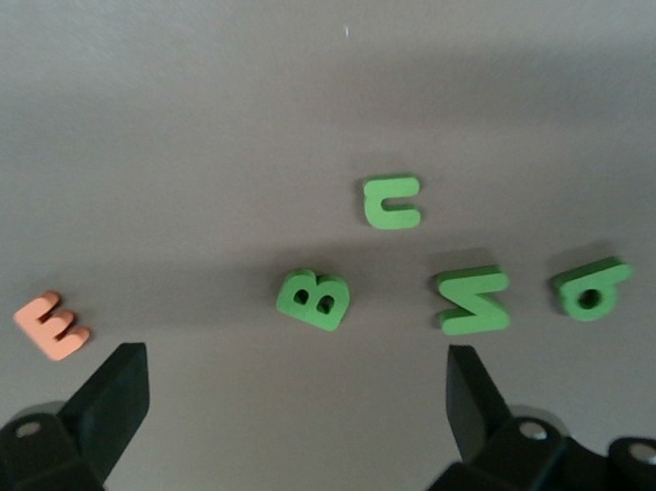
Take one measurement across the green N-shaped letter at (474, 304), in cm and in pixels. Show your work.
Actual span ≈ 3.2 cm
Endpoints: (470, 268), (478, 332)
Span in the image = √((478 - 470)² + (332 - 268)²) = 64 px
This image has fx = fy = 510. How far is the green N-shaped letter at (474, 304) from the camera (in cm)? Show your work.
Depth = focal length × actual span / span in the image = 510 × 3.2 / 64 = 25.5 cm
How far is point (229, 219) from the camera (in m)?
0.23
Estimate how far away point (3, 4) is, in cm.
21.0
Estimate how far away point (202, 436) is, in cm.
26.8
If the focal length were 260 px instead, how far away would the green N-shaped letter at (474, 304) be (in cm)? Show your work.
Depth = focal length × actual span / span in the image = 260 × 3.2 / 64 = 13.0 cm
